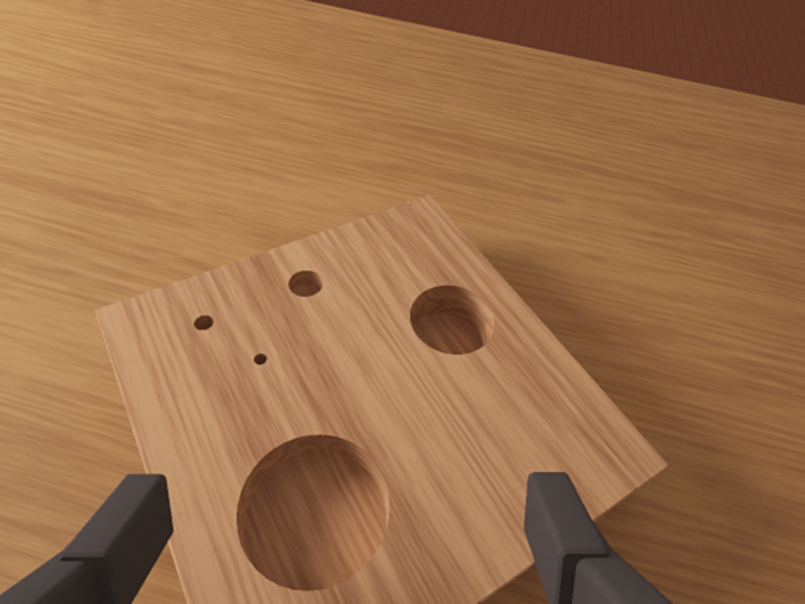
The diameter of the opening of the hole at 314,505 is 4 cm.
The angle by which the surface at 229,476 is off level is 0 deg.
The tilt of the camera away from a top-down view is 38 deg.
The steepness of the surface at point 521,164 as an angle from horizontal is 0 deg.
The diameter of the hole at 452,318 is 3 cm.
